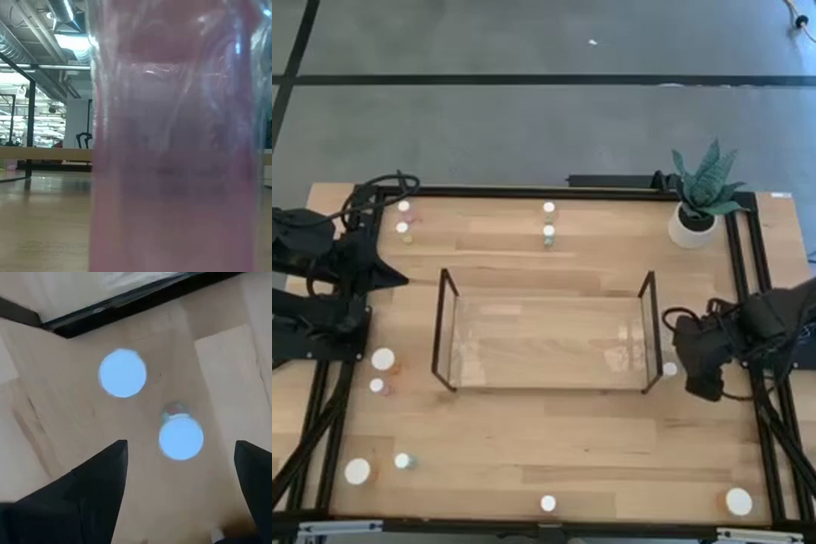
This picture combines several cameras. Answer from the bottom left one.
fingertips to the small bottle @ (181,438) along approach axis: 30 millimeters
